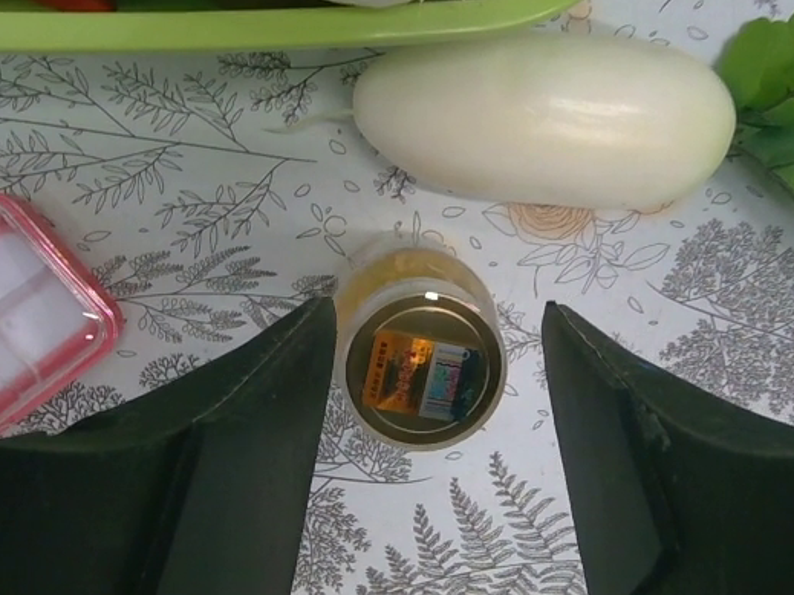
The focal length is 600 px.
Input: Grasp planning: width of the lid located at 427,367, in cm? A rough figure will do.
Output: ~4 centimeters
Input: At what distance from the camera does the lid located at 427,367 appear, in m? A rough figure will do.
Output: ~0.14 meters
